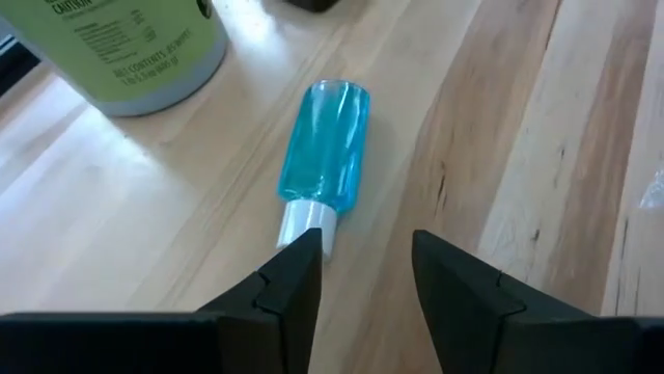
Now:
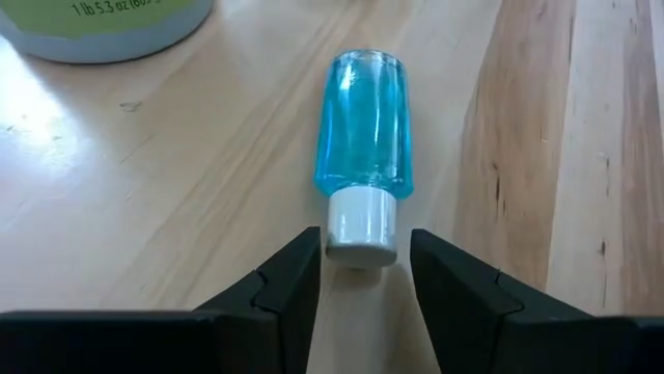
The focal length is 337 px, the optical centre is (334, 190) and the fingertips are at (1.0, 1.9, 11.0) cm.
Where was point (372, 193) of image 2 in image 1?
[313, 207]
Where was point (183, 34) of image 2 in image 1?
[203, 80]
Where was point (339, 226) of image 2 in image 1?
[286, 234]
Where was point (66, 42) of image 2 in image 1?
[126, 103]
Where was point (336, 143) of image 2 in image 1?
[294, 163]
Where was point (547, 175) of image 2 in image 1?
[494, 169]
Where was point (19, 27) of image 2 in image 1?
[96, 99]
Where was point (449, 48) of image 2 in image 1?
[420, 55]
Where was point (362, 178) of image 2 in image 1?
[309, 193]
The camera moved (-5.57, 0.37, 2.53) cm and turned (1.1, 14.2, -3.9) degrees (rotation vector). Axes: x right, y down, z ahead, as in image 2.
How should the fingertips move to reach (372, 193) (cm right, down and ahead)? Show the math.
Same point in image 1: (313, 207)
Lens distortion: small
Without the rotation = (313, 207) rotated by (-1.1, -14.2, 3.9) degrees = (225, 210)
Shift in x = 225 - 372 = -147 px
Pixels from centre = 225 - 334 = -109 px
Depth = (focal length * move right - pixels from centre * move ahead) / shift = (337 * (-5.57) - (-109) * 2.53) / (-147) = (-1877.09 - (-275.77)) / (-147) = -1601.32 / (-147) = 10.9 cm
Right of the camera = (x - centre x) * depth / focal length = (372 - 334) * 10.9 / 337 = 1.2 cm
Down from the camera = (y - centre y) * depth / focal length = (193 - 190) * 10.9 / 337 = 0.1 cm
Offset = (right, down, depth) - fingertips = (1.2, 0.1, 10.9) - (1.0, 1.9, 11.0) = (0.2, -1.8, -0.1) cm
If I closed now, would that point be between the fingertips? maybe
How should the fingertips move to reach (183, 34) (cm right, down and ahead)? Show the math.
Same point in image 1: (203, 80)
Lens distortion: small
Without the rotation = (203, 80) rotated by (-1.1, -14.2, 3.9) degrees = (105, 59)
Shift in x = 105 - 183 = -78 px
Pixels from centre = 105 - 334 = -229 px
Depth = (focal length * move right - pixels from centre * move ahead) / shift = (337 * (-5.57) - (-229) * 2.53) / (-78) = (-1877.09 - (-579.37)) / (-78) = -1297.72 / (-78) = 16.6 cm
Right of the camera = (x - centre x) * depth / focal length = (183 - 334) * 16.6 / 337 = -7.4 cm
Down from the camera = (y - centre y) * depth / focal length = (34 - 190) * 16.6 / 337 = -7.7 cm
Offset = (right, down, depth) - fingertips = (-7.4, -7.7, 16.6) - (1.0, 1.9, 11.0) = (-8.4, -9.6, 5.6) cm
If I closed now, would that point be between the fingertips? no
